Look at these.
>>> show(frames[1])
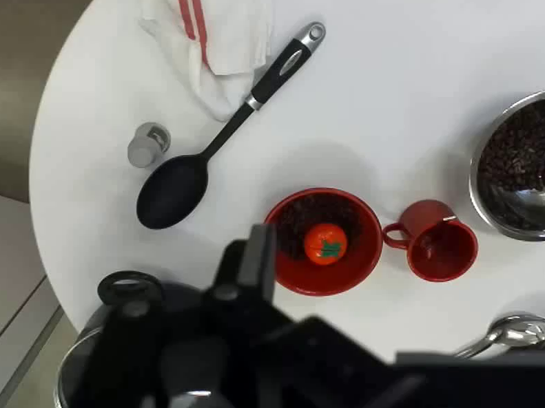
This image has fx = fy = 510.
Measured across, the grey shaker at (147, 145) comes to 42 millimeters.
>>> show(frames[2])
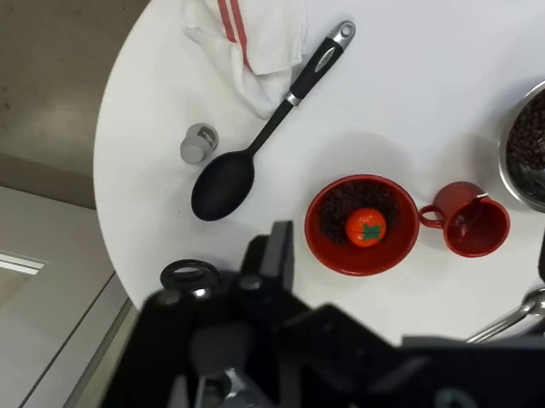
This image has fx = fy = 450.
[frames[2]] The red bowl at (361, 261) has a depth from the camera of 678 millimeters.
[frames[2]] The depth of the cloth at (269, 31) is 579 millimeters.
